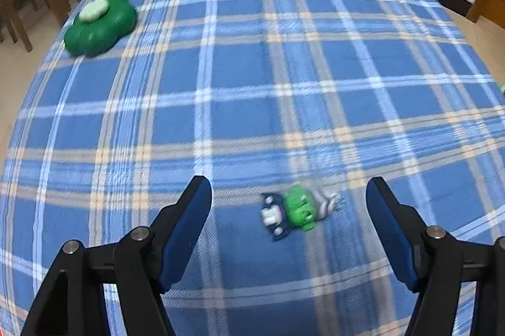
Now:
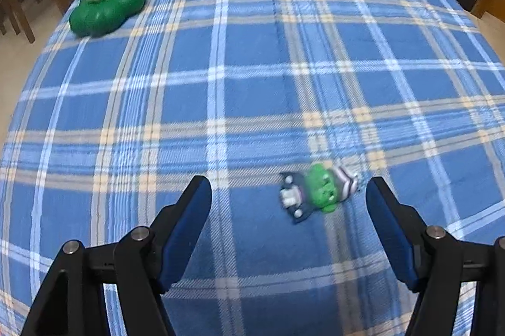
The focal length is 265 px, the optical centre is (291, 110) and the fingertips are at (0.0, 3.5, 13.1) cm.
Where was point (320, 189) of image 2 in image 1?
[298, 209]
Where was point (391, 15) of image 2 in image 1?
[377, 31]
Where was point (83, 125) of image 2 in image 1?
[79, 145]
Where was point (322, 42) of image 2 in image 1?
[306, 61]
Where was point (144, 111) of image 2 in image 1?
[136, 132]
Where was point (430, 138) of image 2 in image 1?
[411, 156]
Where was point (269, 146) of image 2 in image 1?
[252, 167]
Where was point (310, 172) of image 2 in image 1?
[290, 192]
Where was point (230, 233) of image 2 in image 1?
[216, 249]
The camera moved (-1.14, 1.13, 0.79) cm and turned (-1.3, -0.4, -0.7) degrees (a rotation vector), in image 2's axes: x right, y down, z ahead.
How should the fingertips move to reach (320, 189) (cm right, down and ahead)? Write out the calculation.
Match in image 1: (298, 209)
Lens distortion: small
Without the rotation = (298, 209) rotated by (1.3, 0.4, 0.7) degrees = (299, 202)
Shift in x = 299 - 320 = -21 px
Pixels from centre = 299 - 291 = 8 px
Depth = (focal length * move right - pixels from centre * move ahead) / shift = (265 * (-1.14) - 8 * 0.79) / (-21) = (-302.1 - 6.32) / (-21) = -308.42 / (-21) = 14.7 cm
Right of the camera = (x - centre x) * depth / focal length = (320 - 291) * 14.7 / 265 = 1.6 cm
Down from the camera = (y - centre y) * depth / focal length = (189 - 110) * 14.7 / 265 = 4.4 cm
Offset = (right, down, depth) - fingertips = (1.6, 4.4, 14.7) - (0.0, 3.5, 13.1) = (1.6, 0.9, 1.6) cm
Would closing now pinch that exact spot? maybe
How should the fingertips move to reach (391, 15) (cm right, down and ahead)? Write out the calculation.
Match in image 1: (377, 31)
Lens distortion: too large to triangulate
Depth by eye ≈ 27.0 cm
Right of the camera ≈ 11.3 cm
Down from the camera ≈ -10.8 cm
Offset = (right, down, depth) - fingertips = (11.3, -10.8, 27.0) - (0.0, 3.5, 13.1) = (11.3, -14.3, 13.9) cm
Would closing now pinch that exact spot? no
